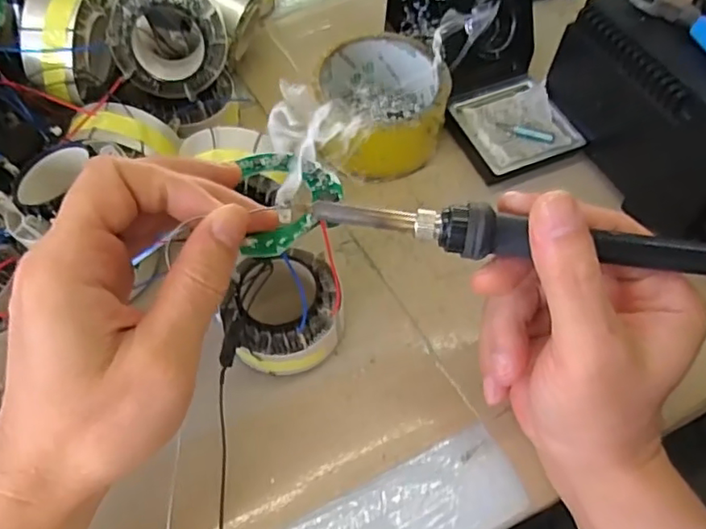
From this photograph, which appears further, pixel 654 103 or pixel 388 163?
pixel 388 163

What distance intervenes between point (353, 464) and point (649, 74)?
0.26 metres

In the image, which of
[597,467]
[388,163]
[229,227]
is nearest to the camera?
[229,227]

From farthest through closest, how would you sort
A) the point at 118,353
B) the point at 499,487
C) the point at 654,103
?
the point at 654,103
the point at 499,487
the point at 118,353

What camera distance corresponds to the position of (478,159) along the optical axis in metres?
0.39

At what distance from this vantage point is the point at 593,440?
0.785ft

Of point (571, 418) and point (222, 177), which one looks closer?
point (571, 418)

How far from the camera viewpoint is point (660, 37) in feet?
1.11

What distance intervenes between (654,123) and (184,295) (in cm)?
27.8

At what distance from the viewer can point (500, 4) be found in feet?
1.24

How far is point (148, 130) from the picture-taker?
13.25 inches

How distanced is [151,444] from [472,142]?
0.906 ft

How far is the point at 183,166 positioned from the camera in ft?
0.83

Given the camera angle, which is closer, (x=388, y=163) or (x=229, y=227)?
(x=229, y=227)

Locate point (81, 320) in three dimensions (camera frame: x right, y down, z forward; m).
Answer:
(-0.088, 0.018, 0.189)

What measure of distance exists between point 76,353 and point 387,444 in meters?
0.17

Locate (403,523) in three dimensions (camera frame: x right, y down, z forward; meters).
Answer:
(0.025, 0.128, 0.285)

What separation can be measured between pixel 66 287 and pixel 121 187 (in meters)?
0.04

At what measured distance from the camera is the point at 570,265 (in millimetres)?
217

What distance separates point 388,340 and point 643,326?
0.457 ft

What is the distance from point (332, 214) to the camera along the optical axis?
243 mm

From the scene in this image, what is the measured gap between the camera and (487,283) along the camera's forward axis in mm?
240

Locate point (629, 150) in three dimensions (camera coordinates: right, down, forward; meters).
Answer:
(0.167, -0.068, 0.361)
